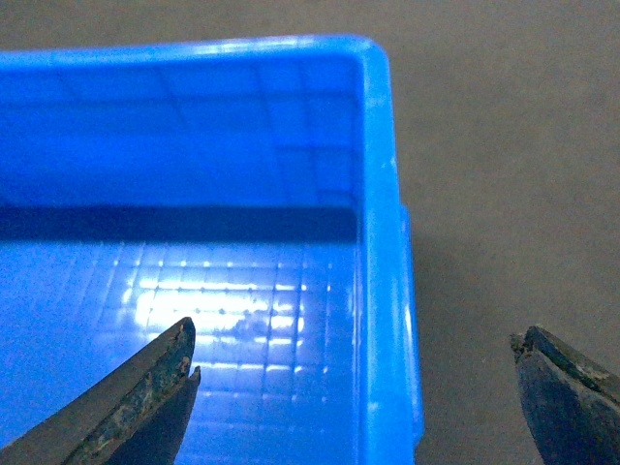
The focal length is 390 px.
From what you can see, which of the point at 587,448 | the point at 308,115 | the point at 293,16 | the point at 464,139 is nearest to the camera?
the point at 587,448

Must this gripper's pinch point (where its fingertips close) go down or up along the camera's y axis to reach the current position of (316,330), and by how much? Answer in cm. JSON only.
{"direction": "down", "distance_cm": 4.7}

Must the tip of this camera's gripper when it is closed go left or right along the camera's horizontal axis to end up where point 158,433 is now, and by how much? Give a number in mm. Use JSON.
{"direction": "left", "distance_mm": 41}

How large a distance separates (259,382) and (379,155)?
190 millimetres

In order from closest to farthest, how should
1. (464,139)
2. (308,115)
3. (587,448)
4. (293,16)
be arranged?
(587,448), (308,115), (464,139), (293,16)

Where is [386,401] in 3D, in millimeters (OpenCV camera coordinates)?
(22, 52, 126)

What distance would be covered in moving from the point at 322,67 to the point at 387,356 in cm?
18.1

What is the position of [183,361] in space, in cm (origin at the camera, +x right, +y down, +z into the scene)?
(-3.0, 2.7, 8.7)

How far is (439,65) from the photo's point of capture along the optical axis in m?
0.49

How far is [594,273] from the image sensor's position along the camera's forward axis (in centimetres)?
31.7

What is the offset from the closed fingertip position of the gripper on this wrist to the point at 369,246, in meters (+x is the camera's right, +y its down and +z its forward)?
(0.012, -0.020, 0.057)

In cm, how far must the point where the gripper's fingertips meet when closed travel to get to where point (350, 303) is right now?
21.3

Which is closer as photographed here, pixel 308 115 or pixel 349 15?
pixel 308 115

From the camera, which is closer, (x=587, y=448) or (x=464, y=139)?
(x=587, y=448)

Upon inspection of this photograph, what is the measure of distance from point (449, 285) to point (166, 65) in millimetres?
264

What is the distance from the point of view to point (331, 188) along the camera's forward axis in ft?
1.12

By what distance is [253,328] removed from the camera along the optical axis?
0.31 meters

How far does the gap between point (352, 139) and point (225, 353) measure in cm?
18.8

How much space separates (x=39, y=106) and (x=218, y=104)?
0.429 feet

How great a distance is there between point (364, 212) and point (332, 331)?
156mm

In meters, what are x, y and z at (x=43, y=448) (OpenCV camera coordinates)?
(-0.044, 0.033, 0.062)

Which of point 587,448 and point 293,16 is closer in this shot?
point 587,448

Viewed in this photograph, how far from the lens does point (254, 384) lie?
286 millimetres

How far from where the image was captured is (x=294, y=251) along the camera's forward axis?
0.34m

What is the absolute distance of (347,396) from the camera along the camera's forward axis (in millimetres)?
276

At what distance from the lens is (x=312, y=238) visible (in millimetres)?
346

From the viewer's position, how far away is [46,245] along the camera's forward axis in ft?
1.22
